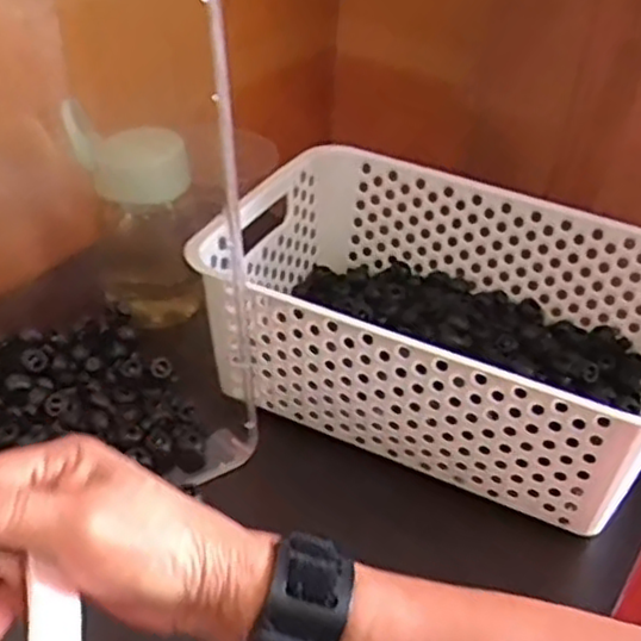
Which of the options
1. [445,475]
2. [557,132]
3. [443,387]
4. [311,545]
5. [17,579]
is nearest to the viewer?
[17,579]

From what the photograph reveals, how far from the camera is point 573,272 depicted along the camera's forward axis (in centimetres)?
60.1

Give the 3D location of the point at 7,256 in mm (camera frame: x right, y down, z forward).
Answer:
(-235, -47, 622)

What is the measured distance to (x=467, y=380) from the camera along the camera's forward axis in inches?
17.61

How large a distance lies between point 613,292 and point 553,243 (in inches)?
2.20

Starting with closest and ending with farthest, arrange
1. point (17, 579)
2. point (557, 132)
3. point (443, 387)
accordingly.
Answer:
1. point (17, 579)
2. point (443, 387)
3. point (557, 132)

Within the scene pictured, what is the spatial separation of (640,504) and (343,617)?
249 mm

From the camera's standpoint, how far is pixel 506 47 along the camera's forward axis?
677 mm

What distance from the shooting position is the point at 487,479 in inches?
19.15

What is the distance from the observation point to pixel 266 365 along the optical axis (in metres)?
0.52

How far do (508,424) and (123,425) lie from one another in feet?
0.79

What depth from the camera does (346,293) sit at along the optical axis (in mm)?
640

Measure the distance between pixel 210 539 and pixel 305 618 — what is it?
0.167 feet

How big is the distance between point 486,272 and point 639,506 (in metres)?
0.22

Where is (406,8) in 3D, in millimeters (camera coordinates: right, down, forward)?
(92, -330, 889)

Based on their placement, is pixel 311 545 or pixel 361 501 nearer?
pixel 311 545

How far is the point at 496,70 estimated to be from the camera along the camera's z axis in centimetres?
69.6

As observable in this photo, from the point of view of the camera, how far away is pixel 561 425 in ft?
1.42

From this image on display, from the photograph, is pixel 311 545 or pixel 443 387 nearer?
pixel 311 545

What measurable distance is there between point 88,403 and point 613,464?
0.33 meters

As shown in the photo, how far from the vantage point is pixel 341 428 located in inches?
20.75

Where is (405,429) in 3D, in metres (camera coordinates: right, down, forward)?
(0.052, 0.067, 0.494)

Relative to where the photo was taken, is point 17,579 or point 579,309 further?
point 579,309
